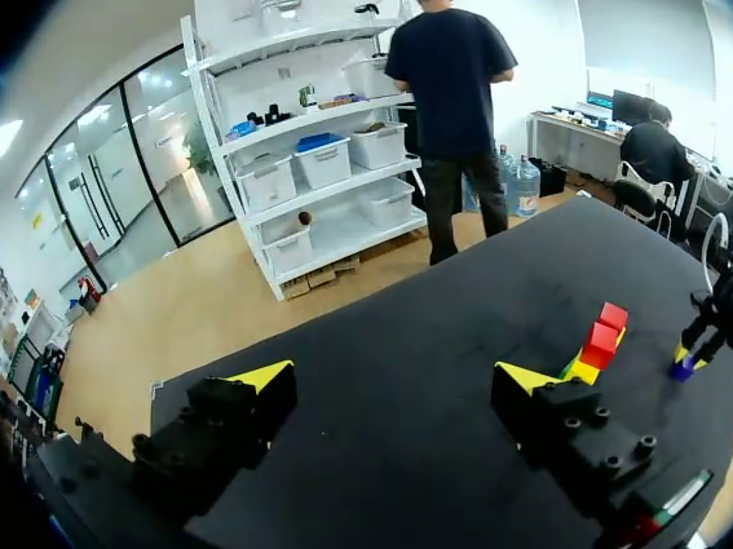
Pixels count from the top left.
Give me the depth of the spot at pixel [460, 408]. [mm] about 280 millimetres
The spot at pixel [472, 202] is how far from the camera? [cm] about 198.1 centimetres
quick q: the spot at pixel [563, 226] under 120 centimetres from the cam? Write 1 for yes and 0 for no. 1
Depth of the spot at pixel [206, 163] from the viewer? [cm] about 241.3 centimetres
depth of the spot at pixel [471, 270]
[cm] about 45.7 centimetres
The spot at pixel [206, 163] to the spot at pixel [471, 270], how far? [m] about 3.006 metres
